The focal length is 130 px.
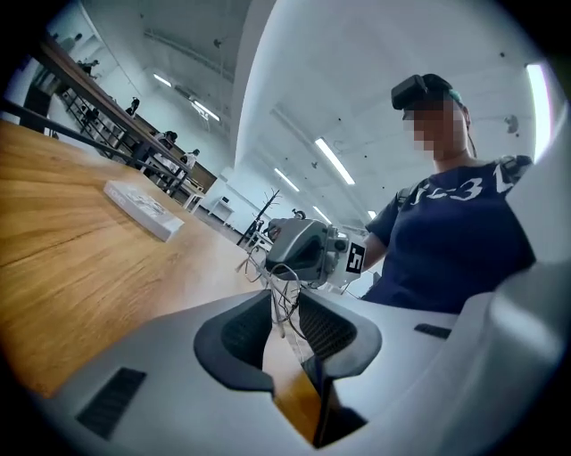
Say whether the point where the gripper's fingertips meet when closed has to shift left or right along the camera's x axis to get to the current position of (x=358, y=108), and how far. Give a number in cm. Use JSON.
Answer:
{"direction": "right", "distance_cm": 137.9}

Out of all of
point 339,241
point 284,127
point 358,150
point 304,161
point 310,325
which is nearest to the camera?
point 310,325

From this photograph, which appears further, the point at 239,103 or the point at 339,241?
the point at 239,103

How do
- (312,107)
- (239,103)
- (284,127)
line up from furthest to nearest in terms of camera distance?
(284,127), (312,107), (239,103)

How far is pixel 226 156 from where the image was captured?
15.818 feet

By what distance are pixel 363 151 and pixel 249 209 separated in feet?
14.874

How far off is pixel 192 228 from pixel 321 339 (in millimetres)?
724

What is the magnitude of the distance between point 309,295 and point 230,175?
5.843 meters

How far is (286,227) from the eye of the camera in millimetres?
171

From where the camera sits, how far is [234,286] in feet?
1.384

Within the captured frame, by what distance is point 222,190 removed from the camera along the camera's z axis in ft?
16.806

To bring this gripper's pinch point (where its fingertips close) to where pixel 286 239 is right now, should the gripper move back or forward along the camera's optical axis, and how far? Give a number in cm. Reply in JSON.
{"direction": "forward", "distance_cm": 4.6}

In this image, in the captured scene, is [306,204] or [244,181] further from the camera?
[306,204]

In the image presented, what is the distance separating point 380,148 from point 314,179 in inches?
106.58

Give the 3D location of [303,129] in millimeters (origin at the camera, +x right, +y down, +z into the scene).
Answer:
(528, -2522, 3081)

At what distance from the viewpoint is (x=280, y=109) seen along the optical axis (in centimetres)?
279.0

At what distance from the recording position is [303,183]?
5604 millimetres

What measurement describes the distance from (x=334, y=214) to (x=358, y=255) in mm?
6460

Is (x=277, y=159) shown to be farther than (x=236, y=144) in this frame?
Yes

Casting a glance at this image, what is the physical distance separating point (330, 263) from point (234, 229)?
5.673 m

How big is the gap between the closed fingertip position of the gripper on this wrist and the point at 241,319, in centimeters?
5.3

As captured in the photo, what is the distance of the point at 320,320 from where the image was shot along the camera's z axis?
0.072 m

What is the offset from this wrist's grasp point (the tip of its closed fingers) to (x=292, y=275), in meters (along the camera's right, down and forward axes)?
(0.002, 0.008, 0.048)

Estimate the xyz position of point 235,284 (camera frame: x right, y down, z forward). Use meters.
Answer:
(-0.170, 0.207, 0.435)

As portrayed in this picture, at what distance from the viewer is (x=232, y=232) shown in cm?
512.6

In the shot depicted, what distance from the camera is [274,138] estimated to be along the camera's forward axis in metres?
3.963

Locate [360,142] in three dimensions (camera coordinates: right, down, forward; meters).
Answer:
(1.709, -1.854, 2.468)
